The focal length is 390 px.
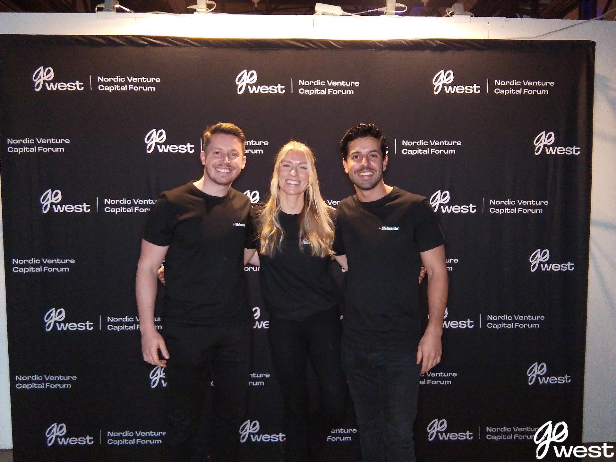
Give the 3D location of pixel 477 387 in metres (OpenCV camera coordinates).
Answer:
(1.15, 1.05, 2.61)

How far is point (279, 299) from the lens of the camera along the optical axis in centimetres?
189

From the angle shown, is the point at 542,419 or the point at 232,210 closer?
the point at 232,210

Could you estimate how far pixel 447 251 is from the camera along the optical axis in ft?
8.45

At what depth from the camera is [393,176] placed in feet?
8.39

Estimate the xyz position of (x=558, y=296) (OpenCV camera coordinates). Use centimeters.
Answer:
(168, 44, 259)

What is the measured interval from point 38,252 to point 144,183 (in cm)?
81

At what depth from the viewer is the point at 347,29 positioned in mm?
2533

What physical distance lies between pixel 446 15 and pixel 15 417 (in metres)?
3.92

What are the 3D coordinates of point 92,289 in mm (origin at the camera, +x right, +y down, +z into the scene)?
(-1411, 386, 2533)

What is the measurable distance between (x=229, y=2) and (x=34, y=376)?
3.87 m

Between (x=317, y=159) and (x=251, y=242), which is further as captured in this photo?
(x=317, y=159)

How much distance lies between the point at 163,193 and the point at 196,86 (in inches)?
35.5

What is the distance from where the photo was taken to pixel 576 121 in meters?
2.53

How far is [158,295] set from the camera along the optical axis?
2.60 m

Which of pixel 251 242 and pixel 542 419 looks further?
pixel 542 419

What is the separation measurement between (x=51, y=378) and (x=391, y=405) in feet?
7.20

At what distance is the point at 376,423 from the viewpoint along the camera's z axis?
6.24 feet

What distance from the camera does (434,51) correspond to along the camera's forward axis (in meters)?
2.53

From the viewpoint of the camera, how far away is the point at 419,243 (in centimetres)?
188

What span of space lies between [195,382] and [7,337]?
4.98 feet
